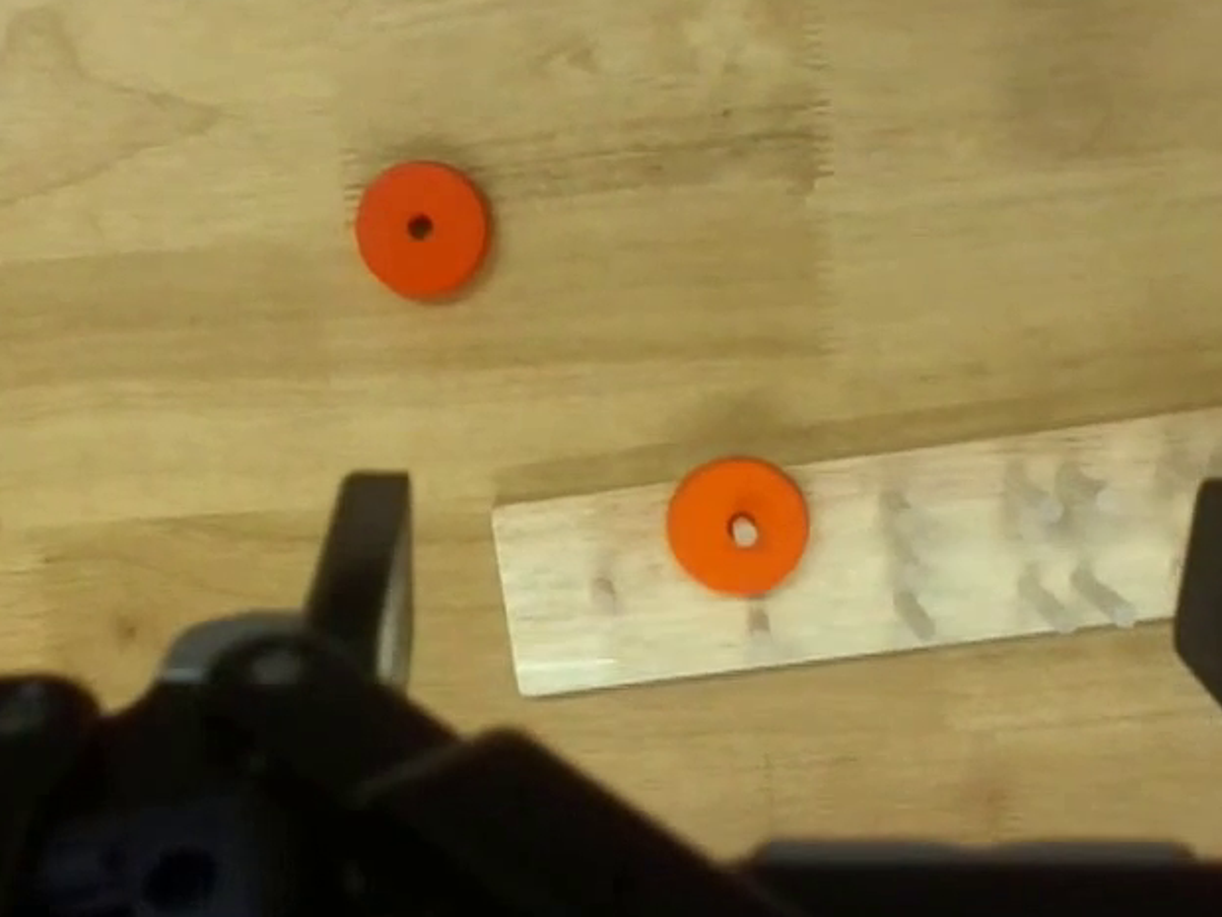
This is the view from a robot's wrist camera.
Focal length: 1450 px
the orange disc seen at (732, 507) width across	0.038 meters
the orange disc seen at (732, 507) z-depth	0.387 meters
